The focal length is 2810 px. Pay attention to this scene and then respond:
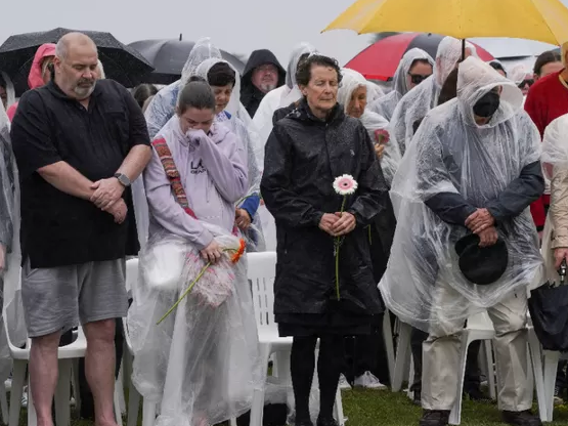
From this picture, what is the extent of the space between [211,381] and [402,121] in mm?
3837

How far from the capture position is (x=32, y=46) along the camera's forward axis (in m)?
18.2

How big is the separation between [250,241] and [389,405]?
124 centimetres

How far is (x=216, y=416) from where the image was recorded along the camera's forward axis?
42.8 feet

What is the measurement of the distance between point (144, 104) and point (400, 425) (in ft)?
12.4

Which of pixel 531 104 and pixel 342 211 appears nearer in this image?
pixel 342 211

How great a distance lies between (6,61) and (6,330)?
5.09 m

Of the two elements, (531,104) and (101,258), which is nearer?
(101,258)

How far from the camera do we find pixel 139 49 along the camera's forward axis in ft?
73.1

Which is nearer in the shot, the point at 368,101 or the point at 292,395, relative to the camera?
the point at 292,395

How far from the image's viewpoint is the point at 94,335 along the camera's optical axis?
42.5 feet

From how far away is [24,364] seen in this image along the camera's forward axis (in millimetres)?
13671

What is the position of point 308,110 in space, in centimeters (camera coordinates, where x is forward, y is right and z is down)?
(1320, 12, -48)

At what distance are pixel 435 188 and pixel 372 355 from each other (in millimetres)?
2595

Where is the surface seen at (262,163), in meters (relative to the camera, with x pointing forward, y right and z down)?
(15.84, -0.12, -0.28)

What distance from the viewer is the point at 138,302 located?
1302 cm

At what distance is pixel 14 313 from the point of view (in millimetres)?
13997

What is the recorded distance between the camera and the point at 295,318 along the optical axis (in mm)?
12902

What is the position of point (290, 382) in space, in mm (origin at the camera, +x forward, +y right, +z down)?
(14112, 31, 852)

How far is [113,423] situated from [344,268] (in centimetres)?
129

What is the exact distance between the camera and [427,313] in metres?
14.0
